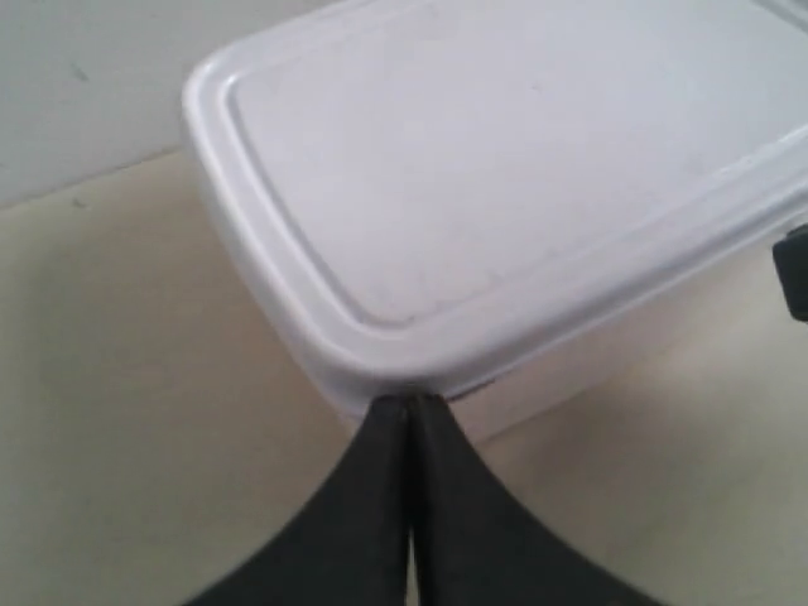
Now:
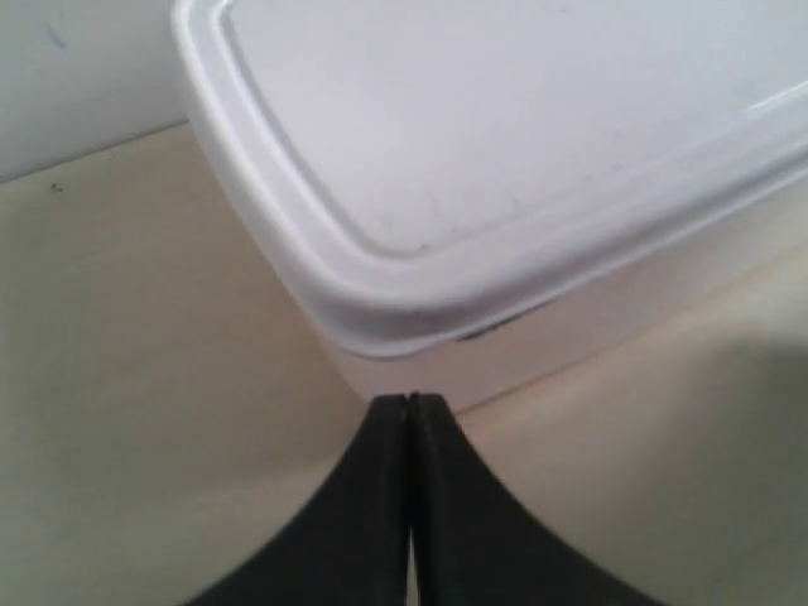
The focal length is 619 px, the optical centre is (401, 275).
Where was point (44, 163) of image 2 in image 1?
[67, 183]
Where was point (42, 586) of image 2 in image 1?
[65, 541]
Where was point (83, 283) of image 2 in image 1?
[102, 287]
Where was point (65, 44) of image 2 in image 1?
[87, 81]
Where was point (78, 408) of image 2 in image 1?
[97, 394]
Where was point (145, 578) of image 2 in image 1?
[153, 534]
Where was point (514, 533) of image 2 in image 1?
on the gripper
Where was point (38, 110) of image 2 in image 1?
[63, 137]
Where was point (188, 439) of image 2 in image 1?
[191, 420]
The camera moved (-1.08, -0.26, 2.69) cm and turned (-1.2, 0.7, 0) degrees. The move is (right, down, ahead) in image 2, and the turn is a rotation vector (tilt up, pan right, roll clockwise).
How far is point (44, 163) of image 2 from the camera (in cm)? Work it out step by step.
Same point in image 1: (67, 183)
Lens distortion: small
Without the rotation = (67, 183) rotated by (1.2, -0.7, 0) degrees = (56, 169)
Disparity in x = 56 - 44 = 12 px
Pixels from centre = 56 - 401 = -345 px
Depth = (focal length * move right - pixels from centre * move ahead) / disparity = (619 * (-1.08) - (-345) * 2.69) / 12 = (-668.52 - (-928.05)) / 12 = 259.53 / 12 = 21.6 cm
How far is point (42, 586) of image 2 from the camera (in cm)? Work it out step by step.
Same point in image 1: (65, 541)
Lens distortion: small
Without the rotation = (65, 541) rotated by (1.2, -0.7, 0) degrees = (58, 527)
Disparity in y = 527 - 586 = -59 px
Pixels from centre = 527 - 275 = 252 px
Depth = (focal length * move down - pixels from centre * move ahead) / disparity = (619 * (-0.26) - 252 * 2.69) / (-59) = (-160.94 - 677.88) / (-59) = -838.82 / (-59) = 14.2 cm
